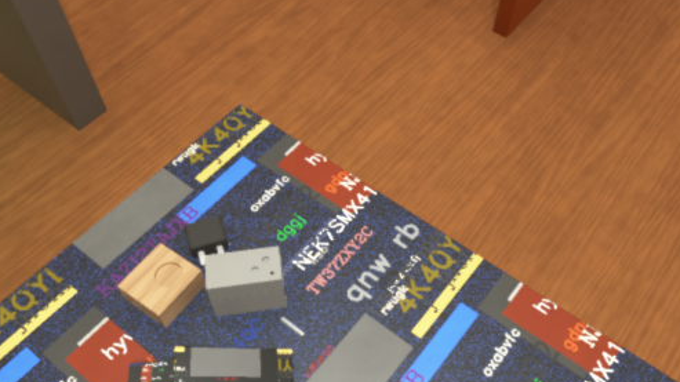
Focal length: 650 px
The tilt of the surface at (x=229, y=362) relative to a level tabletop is 17°.
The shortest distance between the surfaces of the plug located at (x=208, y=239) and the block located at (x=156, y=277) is 1.1 centimetres.
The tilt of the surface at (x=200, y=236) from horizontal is 1°.
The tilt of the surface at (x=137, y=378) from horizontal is 0°.
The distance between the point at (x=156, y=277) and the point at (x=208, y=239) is 7.3 centimetres.
